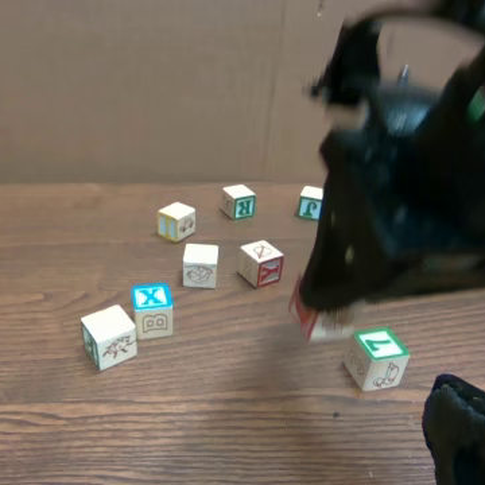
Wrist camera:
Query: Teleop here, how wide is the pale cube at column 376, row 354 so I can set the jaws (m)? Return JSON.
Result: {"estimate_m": 0.044}
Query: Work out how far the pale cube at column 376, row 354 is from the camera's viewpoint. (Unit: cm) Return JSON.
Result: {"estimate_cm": 29.6}
